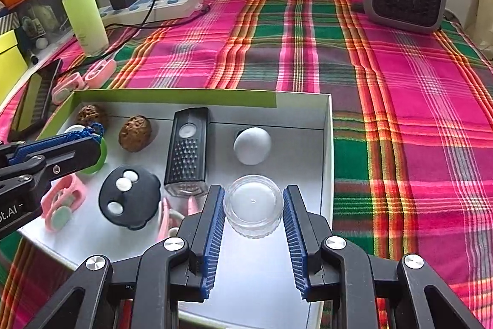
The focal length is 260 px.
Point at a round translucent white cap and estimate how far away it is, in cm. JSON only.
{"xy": [253, 202], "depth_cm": 11.3}
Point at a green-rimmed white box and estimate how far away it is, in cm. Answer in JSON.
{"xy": [253, 298], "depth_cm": 11.9}
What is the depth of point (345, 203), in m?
0.151
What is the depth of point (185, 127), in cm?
18.0
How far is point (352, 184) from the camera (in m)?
0.160
